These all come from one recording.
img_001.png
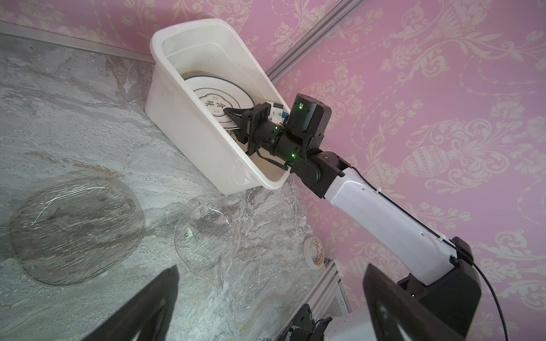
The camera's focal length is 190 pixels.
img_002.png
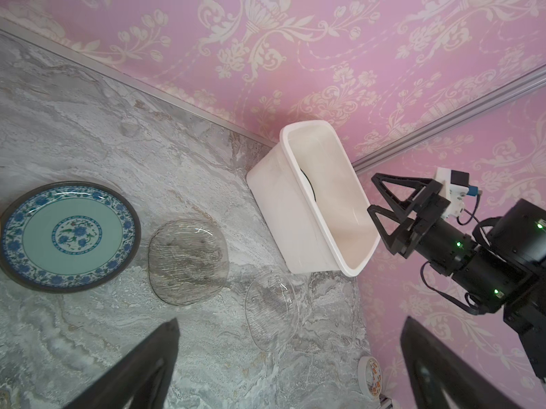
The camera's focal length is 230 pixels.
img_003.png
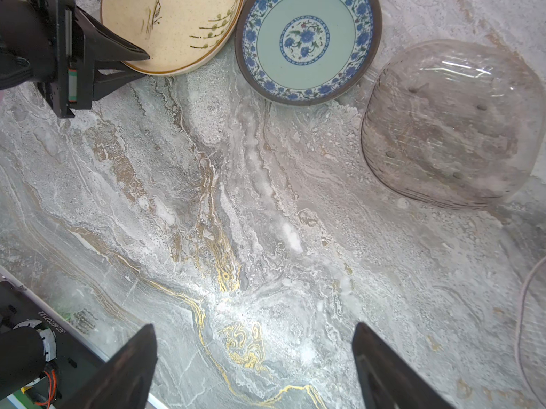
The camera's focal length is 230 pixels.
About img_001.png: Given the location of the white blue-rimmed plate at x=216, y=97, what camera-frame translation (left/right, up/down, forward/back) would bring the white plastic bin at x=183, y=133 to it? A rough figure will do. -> Right 5 centimeters, up 9 centimeters, forward 6 centimeters
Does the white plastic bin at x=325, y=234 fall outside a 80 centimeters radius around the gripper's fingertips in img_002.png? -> No
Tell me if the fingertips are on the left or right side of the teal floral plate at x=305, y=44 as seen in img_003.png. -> Left
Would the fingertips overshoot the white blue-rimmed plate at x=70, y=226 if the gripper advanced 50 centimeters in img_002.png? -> Yes
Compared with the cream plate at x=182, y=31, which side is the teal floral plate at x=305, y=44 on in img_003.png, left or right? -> Right
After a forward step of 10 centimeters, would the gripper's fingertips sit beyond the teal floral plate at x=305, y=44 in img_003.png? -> No
